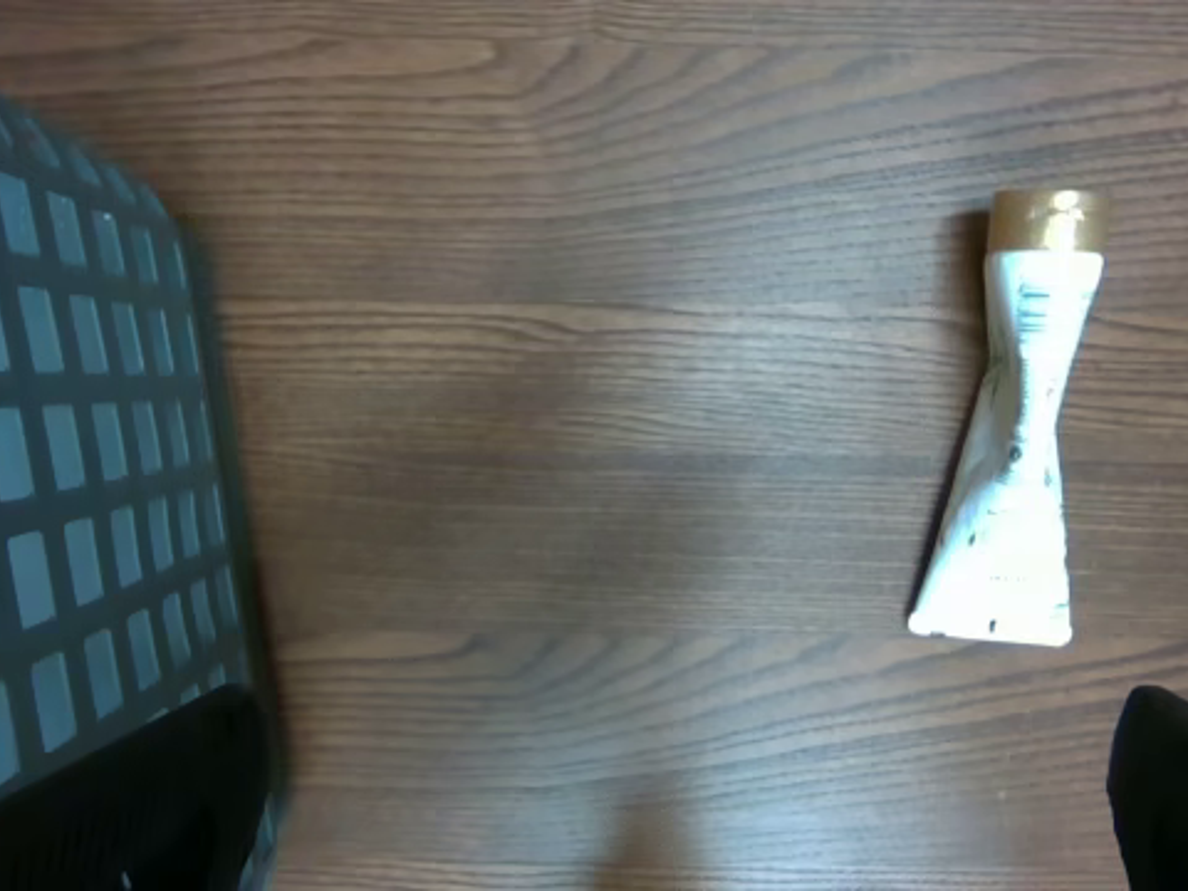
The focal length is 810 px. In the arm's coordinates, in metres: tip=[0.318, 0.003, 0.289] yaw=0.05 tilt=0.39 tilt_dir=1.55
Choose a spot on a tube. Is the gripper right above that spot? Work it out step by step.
Tube: pixel (996, 590)
Where the gripper would land: (658, 478)
Error right in the image ≈ 0.158 m
Error up in the image ≈ -0.049 m
Image right, in the arm's axes = (cos(yaw), sin(yaw)) = (cos(0.05), sin(0.05)) = (0.999, 0.050)
Image up, in the arm's axes = (-sin(yaw), cos(yaw)) = (-0.050, 0.999)
Move = error right * image right + error up * image up = 0.158 * (0.999, 0.050) + (-0.049) * (-0.050, 0.999) = (0.160, -0.041) m
Target = tip + move = (0.318, 0.003) + (0.160, -0.041) = (0.478, -0.038) m
Length of the move = sqrt(0.160^2 + (-0.041)^2) = 0.165 m
Lined up (within 0.02 m)? 0.165 >= 0.02, so no
